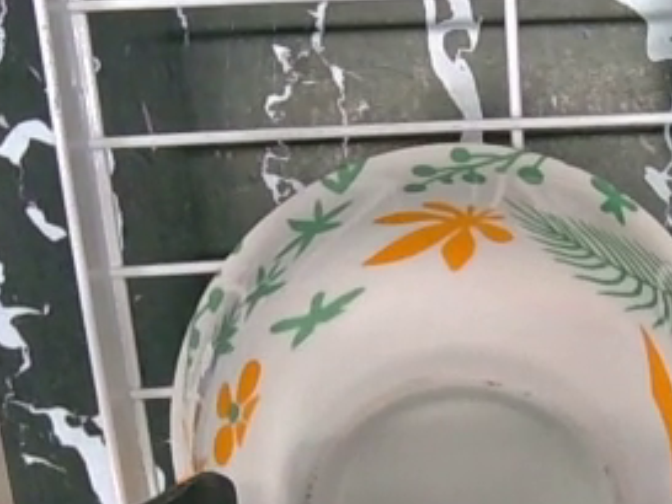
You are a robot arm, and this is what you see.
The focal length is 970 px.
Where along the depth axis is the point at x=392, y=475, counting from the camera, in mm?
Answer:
155 millimeters
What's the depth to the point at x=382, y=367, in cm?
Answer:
15.6 centimeters
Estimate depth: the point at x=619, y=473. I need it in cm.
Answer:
15.2 centimeters
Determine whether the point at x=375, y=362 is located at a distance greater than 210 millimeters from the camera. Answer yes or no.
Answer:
No
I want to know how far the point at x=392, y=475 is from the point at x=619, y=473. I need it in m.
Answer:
0.037 meters
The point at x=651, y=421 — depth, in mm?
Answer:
156 millimeters
